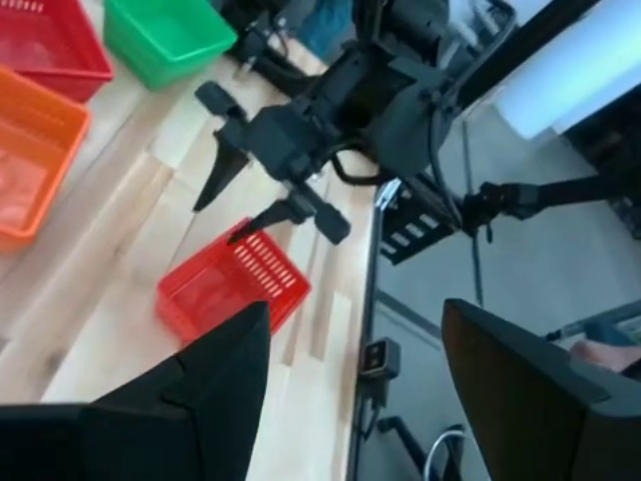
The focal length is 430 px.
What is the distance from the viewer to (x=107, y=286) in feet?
1.385

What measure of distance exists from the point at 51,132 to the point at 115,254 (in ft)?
0.445

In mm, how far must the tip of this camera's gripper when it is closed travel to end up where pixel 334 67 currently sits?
309

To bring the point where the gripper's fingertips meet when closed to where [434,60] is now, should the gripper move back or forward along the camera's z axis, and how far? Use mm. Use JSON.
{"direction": "forward", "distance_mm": 242}

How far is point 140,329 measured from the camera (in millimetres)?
423

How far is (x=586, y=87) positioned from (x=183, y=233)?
5.274 m

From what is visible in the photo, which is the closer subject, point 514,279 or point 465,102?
point 465,102

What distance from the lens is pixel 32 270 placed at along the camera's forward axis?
386 millimetres

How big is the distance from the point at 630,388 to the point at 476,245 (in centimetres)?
342.1

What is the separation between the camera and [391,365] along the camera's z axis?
54.6 centimetres

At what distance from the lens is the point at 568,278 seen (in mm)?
4126

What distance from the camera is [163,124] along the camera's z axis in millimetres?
570

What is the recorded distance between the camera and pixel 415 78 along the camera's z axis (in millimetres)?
314

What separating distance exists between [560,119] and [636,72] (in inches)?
30.95

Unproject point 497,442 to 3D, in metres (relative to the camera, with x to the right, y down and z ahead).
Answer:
(0.033, 0.038, 0.080)

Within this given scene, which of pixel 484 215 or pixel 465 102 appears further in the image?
pixel 484 215

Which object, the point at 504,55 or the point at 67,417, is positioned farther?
the point at 504,55

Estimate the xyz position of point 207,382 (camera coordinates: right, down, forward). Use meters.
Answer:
(-0.017, 0.022, 0.065)

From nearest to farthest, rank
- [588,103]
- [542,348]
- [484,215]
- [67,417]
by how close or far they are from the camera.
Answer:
[67,417], [542,348], [484,215], [588,103]

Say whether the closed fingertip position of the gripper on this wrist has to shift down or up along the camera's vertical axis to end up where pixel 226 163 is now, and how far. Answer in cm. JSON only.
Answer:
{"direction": "up", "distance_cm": 9.0}

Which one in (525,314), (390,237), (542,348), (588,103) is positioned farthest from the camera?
(588,103)

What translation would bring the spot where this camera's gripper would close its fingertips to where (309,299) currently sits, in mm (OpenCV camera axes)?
(-25, 60, 477)

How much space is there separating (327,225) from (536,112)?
5.320 m

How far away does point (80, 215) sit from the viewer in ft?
1.443

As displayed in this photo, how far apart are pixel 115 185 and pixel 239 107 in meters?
0.197

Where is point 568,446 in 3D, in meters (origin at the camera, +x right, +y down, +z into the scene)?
(0.035, 0.030, 0.061)

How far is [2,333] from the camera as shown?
1.146ft
